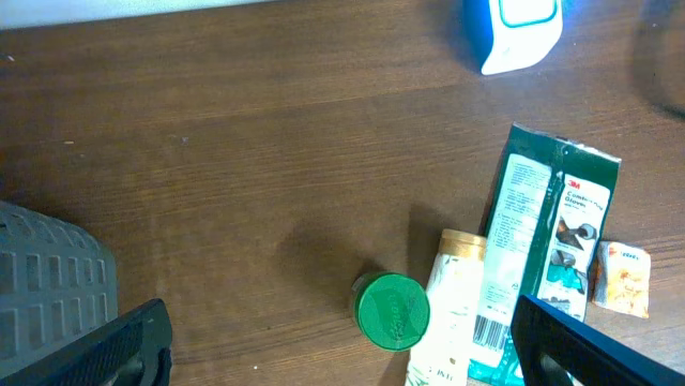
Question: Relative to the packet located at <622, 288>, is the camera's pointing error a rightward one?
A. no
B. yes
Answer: A. no

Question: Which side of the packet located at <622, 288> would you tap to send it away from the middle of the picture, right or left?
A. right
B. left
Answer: B. left

